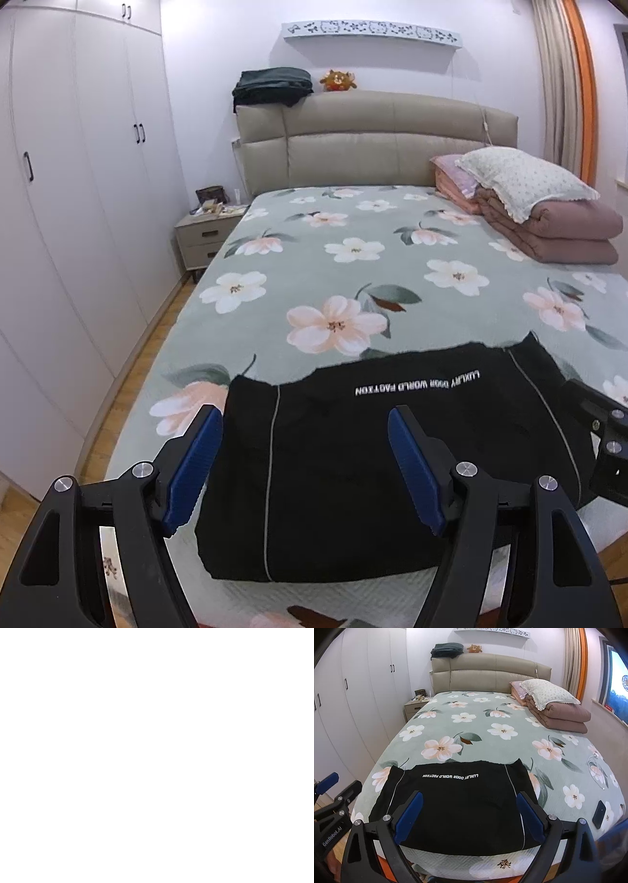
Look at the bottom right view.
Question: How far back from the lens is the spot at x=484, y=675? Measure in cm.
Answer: roughly 146.2cm

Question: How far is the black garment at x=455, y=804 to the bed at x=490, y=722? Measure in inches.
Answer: roughly 27.0in

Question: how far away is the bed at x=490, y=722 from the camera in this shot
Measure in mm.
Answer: roughly 850mm

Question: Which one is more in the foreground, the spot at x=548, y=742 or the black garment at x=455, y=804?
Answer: the black garment at x=455, y=804

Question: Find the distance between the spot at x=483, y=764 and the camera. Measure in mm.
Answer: roughly 412mm

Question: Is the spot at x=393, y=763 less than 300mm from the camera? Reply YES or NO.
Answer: NO

